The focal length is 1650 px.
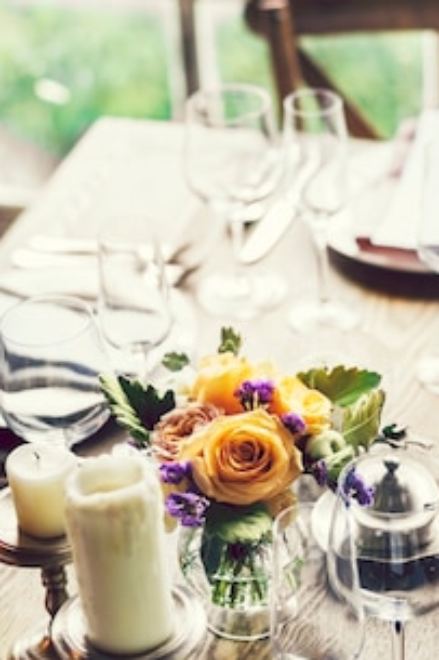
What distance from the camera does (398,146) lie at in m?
1.92

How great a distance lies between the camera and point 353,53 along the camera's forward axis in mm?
2706

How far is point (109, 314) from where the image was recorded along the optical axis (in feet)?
4.82

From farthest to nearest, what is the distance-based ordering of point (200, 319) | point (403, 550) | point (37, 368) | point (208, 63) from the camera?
point (208, 63) > point (200, 319) > point (37, 368) > point (403, 550)

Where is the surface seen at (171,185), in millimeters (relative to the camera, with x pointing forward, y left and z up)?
(1954, 56, 171)

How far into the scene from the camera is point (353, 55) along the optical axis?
8.89 feet

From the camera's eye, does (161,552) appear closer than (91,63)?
Yes

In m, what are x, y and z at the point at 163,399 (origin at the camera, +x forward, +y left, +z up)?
(1.25, 0.04, -0.05)

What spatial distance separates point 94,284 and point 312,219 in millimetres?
256

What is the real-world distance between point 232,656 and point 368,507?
0.27 meters

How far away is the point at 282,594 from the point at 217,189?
751 millimetres

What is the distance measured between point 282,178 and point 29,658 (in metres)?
0.64

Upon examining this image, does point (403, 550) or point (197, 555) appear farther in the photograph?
point (197, 555)

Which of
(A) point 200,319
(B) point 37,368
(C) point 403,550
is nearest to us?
(C) point 403,550

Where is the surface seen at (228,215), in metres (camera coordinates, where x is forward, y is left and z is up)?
(1.75, -0.01, 0.12)

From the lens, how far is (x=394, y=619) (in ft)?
3.58

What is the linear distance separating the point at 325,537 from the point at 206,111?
0.79 meters

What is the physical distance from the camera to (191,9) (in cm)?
272

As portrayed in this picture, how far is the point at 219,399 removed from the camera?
1.22 meters

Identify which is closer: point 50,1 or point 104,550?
point 104,550

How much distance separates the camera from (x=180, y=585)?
119 centimetres

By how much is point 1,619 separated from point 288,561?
0.38 metres

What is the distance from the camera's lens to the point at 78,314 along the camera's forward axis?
134 cm
